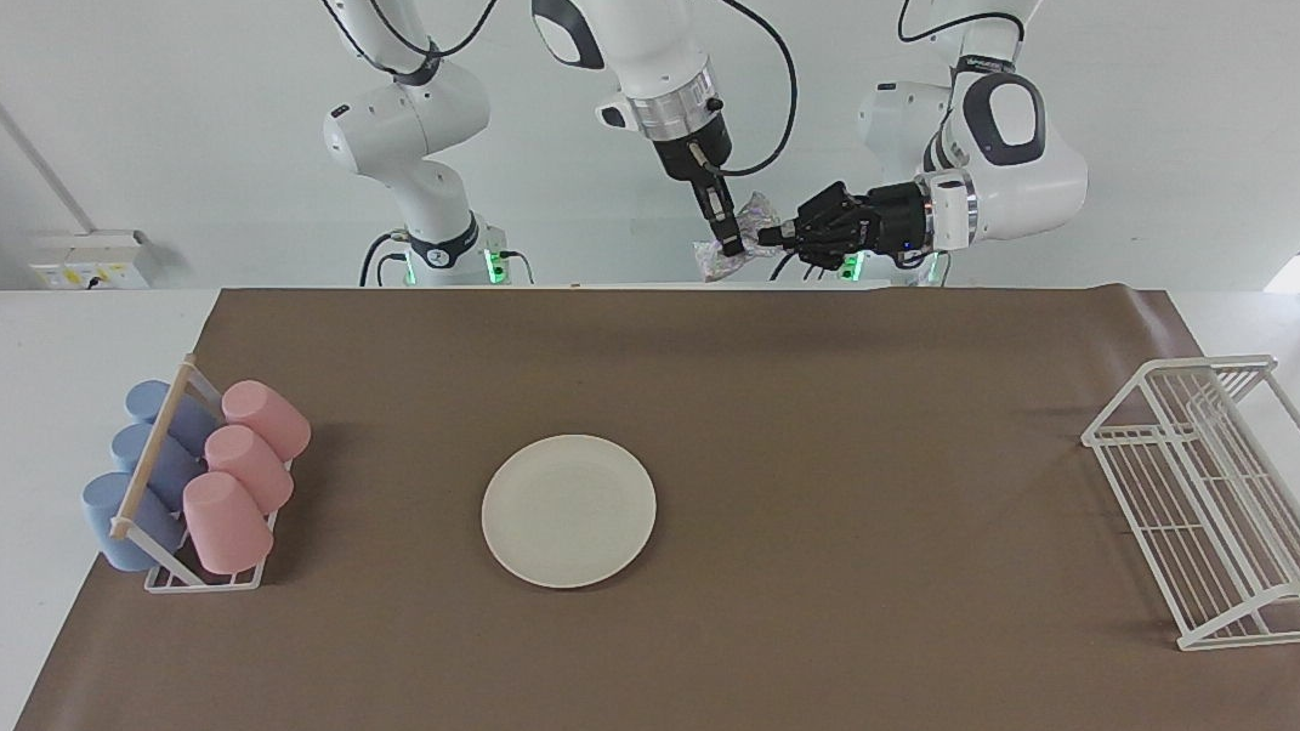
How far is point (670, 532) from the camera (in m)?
0.982
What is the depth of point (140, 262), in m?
1.883
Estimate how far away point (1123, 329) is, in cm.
121.7
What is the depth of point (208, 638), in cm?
89.1
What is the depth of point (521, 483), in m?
1.010
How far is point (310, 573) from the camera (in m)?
0.942
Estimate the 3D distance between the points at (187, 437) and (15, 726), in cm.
35.8
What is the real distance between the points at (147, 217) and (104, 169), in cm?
14.3
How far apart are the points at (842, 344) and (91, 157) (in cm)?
173.1
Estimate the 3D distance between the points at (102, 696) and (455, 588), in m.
0.400
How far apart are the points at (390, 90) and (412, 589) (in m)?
0.714
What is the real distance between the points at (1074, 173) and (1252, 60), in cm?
128.5
